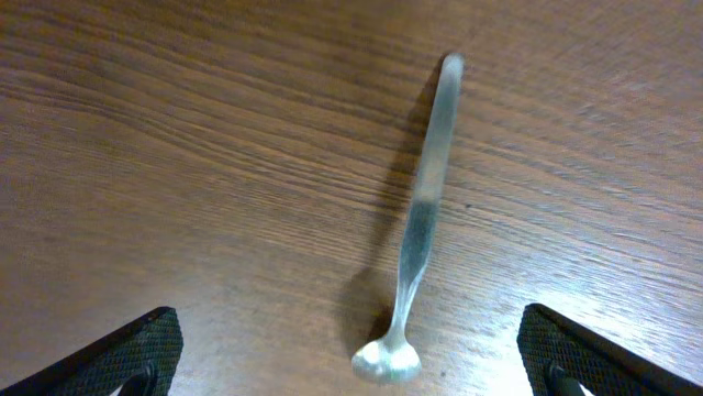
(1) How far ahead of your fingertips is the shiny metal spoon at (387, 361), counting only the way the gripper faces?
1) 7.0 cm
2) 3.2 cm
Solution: 2)
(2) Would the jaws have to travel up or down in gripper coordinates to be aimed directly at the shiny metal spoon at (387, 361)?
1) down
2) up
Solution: 1)
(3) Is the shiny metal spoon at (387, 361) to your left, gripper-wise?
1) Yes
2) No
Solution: 2)
